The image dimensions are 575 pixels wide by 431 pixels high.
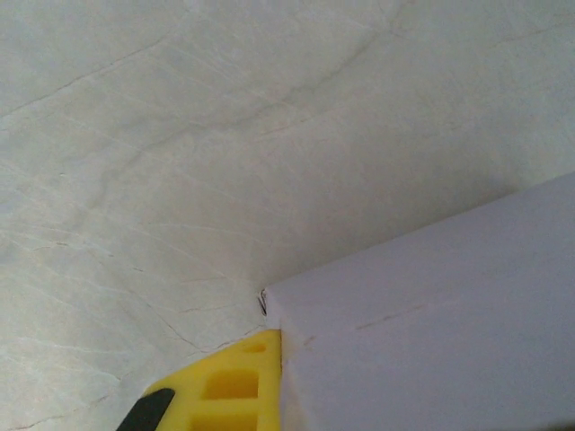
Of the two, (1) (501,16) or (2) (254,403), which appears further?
(1) (501,16)

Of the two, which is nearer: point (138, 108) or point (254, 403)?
point (254, 403)

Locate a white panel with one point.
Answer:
(431, 323)

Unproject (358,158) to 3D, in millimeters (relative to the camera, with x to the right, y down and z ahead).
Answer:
(46, -35, 210)

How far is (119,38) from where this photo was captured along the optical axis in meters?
0.174

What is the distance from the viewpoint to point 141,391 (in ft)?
0.646

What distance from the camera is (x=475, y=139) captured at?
227mm

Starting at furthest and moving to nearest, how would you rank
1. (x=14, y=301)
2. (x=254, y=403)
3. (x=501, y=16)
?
(x=501, y=16) → (x=14, y=301) → (x=254, y=403)

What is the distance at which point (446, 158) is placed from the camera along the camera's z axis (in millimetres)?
223

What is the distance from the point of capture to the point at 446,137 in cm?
22.2

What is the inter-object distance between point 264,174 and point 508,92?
170 mm

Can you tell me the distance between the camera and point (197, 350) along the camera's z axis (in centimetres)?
20.1

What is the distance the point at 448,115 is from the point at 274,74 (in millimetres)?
113

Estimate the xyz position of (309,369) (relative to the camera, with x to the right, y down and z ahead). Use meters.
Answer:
(0.005, 0.030, 0.070)

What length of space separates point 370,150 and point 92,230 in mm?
161

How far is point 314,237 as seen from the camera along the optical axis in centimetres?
20.9

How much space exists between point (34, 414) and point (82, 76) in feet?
0.583

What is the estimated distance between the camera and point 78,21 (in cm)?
16.9
